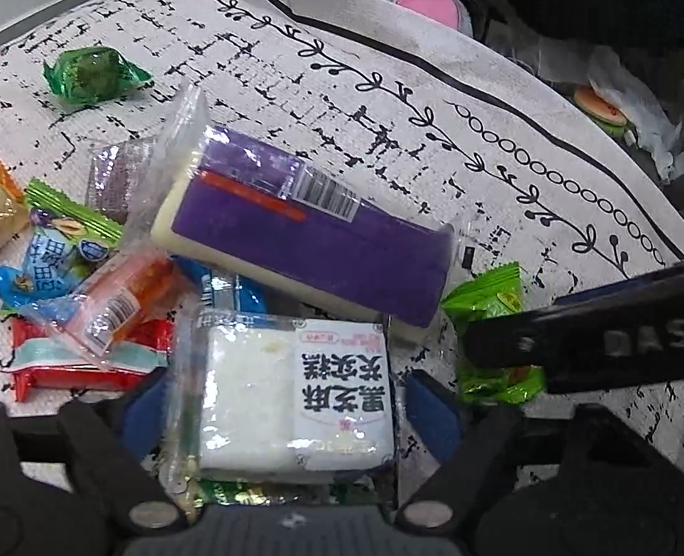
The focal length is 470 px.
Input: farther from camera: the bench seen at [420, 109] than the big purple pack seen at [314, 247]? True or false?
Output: true
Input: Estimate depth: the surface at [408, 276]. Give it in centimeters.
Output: It's roughly 17.0cm from the lens.
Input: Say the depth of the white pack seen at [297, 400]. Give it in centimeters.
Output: Around 13.4cm.
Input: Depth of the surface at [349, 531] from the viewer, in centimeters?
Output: Roughly 5.8cm.
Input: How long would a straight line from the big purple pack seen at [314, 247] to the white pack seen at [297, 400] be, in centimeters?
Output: They're about 5.2cm apart.
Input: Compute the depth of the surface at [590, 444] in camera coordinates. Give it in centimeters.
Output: It's about 7.9cm away.
